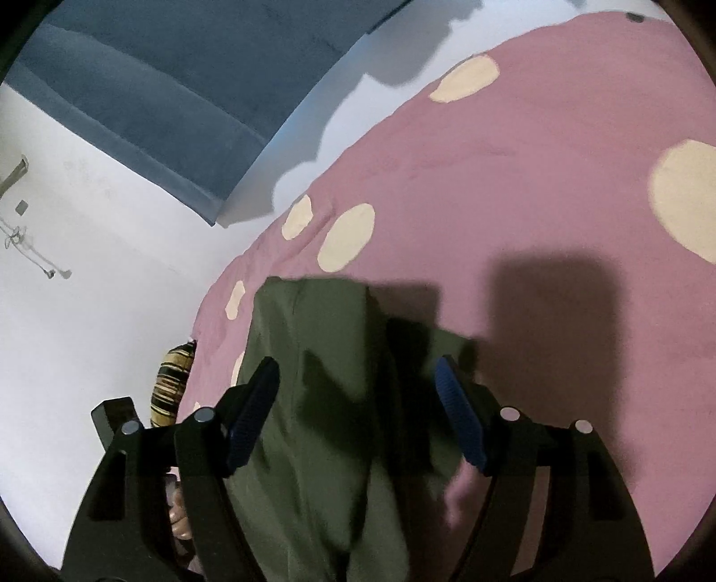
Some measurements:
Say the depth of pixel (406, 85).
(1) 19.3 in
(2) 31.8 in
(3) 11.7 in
(1) 19.3 in
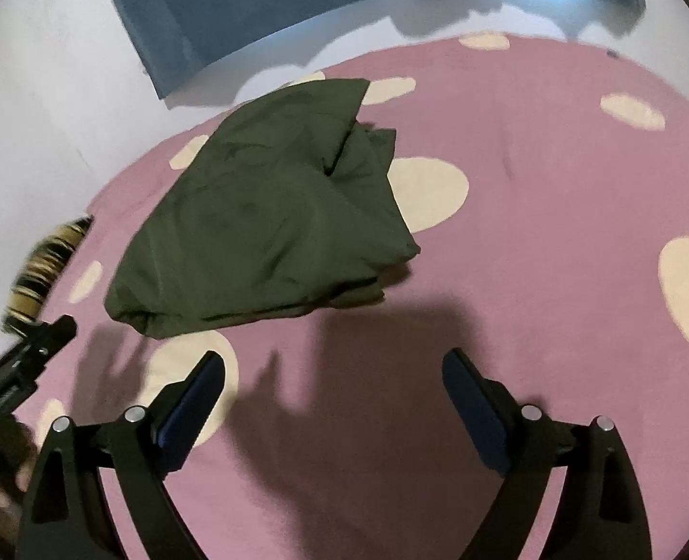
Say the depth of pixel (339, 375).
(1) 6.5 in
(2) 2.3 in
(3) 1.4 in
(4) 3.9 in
(1) 6.5 in
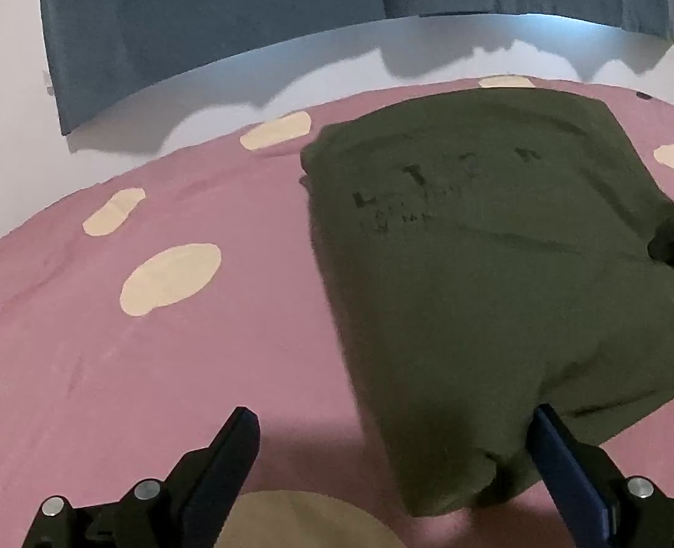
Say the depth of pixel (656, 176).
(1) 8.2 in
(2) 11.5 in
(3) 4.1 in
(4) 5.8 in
(2) 11.5 in
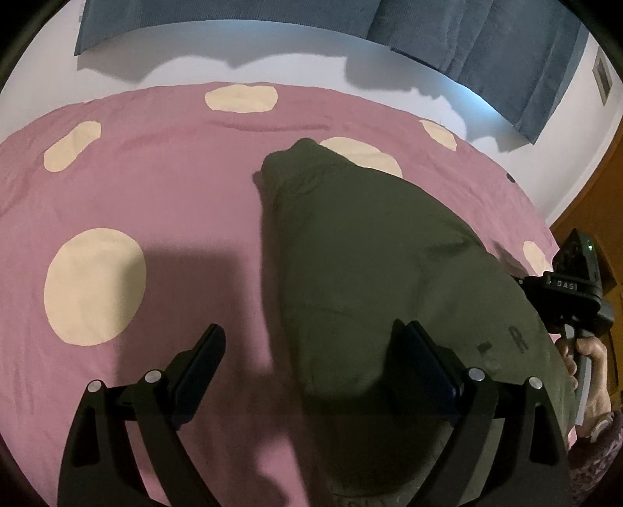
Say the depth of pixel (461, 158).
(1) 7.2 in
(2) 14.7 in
(2) 14.7 in
